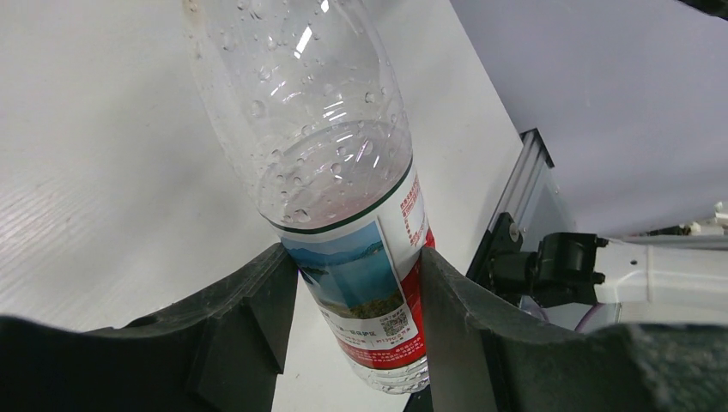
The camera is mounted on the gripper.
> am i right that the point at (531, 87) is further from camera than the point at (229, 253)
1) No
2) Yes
2
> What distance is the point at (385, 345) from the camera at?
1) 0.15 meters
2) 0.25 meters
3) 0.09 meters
1
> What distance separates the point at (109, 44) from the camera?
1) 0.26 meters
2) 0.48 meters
1
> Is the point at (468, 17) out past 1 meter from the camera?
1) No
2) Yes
1
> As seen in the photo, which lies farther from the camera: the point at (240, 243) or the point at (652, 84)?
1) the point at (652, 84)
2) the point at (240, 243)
1
